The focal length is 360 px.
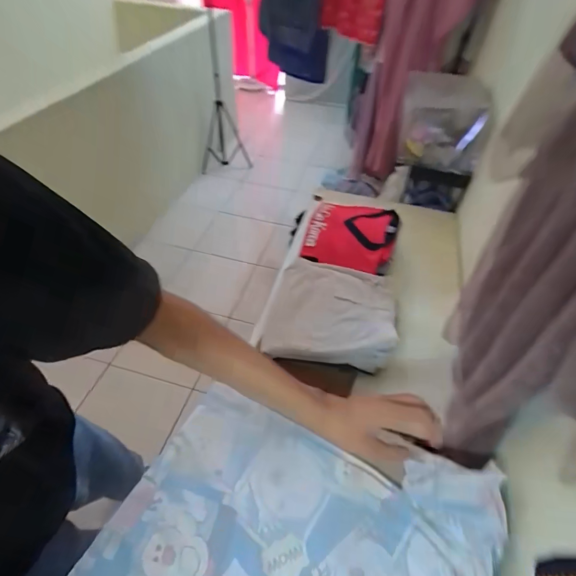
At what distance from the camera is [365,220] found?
1.043 m

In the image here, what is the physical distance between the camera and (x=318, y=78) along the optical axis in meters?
2.116

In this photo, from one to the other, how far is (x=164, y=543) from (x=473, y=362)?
575 millimetres

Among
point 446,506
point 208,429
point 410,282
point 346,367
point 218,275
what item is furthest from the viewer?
point 218,275

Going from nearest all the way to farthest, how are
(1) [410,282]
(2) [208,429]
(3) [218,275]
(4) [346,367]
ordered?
(2) [208,429] → (4) [346,367] → (1) [410,282] → (3) [218,275]

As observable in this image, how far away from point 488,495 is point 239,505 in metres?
0.346

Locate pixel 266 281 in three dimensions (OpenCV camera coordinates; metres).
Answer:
(-0.129, -0.038, 2.158)

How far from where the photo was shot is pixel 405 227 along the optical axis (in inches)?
41.17

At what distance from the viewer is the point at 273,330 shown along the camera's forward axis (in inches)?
31.92

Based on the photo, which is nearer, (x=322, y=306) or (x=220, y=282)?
(x=322, y=306)

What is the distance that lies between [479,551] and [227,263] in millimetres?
1906

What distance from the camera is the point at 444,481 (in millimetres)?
534

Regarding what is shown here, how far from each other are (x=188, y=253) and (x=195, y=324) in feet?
6.212

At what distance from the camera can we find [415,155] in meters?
1.252

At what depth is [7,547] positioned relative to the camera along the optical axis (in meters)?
0.457

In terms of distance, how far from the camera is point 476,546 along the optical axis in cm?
47.9

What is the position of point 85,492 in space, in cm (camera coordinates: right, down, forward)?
(-38.7, 39.1, 69.5)

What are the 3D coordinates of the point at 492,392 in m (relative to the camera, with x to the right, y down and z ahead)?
(0.313, 0.160, 0.558)

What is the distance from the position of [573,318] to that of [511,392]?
17.4 cm

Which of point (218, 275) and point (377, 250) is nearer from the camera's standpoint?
point (377, 250)

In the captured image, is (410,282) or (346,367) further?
(410,282)

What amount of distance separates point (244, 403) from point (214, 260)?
65.93 inches

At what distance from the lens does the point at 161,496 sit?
0.519m
